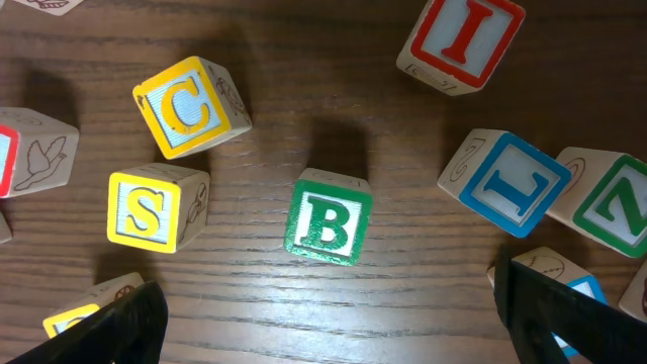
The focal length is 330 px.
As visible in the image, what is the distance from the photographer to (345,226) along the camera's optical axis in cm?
12.5

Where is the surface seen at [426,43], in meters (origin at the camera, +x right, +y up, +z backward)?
(0.037, 0.047, -0.112)

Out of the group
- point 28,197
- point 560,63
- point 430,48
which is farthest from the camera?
point 28,197

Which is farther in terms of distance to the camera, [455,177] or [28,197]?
[28,197]

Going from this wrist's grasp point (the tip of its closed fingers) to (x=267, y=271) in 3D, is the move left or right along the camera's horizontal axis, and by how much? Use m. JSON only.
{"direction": "left", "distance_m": 0.026}

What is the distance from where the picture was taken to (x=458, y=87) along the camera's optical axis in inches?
4.82

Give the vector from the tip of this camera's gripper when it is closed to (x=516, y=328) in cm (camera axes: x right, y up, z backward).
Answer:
(5.0, -0.3, 1.2)

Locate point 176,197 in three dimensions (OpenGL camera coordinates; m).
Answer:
(-0.057, -0.007, -0.129)

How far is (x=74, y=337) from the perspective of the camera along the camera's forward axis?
0.062 metres

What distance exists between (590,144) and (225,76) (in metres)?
0.161

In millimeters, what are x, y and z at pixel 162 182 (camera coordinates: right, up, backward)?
(-62, -1, -128)

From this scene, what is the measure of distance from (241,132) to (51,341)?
0.330ft

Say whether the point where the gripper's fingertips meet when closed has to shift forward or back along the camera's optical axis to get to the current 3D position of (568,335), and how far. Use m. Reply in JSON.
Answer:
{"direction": "back", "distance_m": 0.030}

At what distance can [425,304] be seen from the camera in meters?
0.161

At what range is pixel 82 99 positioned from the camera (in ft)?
0.511

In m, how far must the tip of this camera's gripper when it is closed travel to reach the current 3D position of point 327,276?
0.069

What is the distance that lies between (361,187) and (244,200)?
0.198 ft

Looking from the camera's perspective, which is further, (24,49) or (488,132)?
(24,49)

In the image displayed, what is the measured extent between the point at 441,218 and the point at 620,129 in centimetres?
8.4

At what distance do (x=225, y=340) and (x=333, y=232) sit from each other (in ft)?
0.319

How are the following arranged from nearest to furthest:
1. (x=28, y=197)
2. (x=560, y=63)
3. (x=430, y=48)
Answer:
(x=430, y=48) < (x=560, y=63) < (x=28, y=197)

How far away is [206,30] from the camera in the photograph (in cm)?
14.6

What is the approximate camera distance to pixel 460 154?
0.140 metres

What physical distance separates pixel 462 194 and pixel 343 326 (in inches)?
3.64

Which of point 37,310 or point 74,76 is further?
point 37,310

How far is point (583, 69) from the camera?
5.39 inches

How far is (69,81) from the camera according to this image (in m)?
0.155
